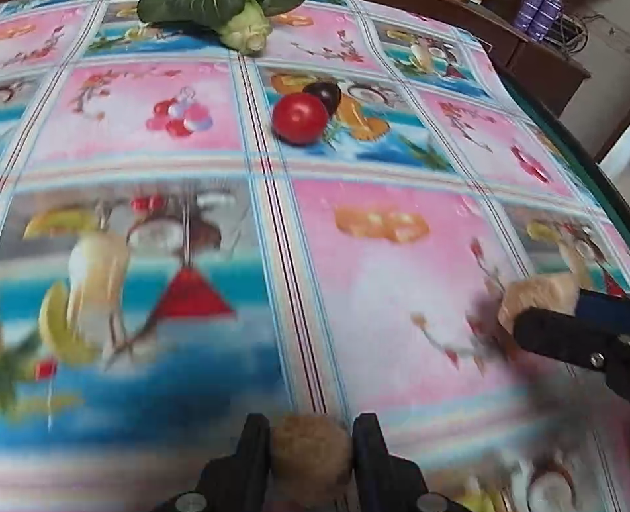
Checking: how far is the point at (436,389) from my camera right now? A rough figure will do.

0.15 m.

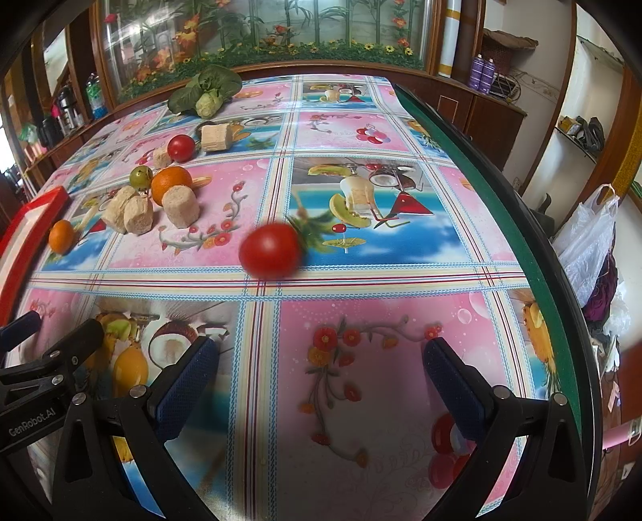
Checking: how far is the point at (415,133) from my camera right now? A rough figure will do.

0.27 m.

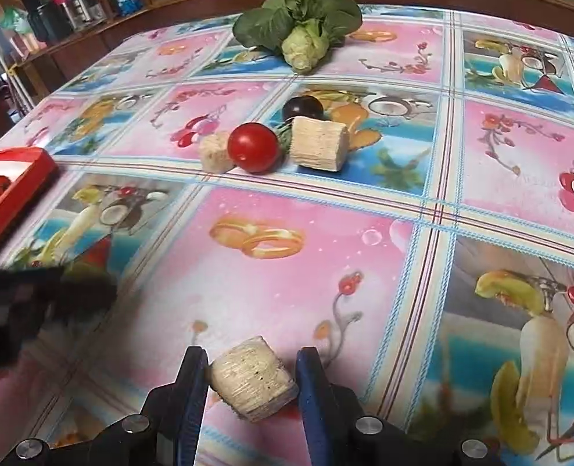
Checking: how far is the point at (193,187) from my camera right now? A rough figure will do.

0.23 m.

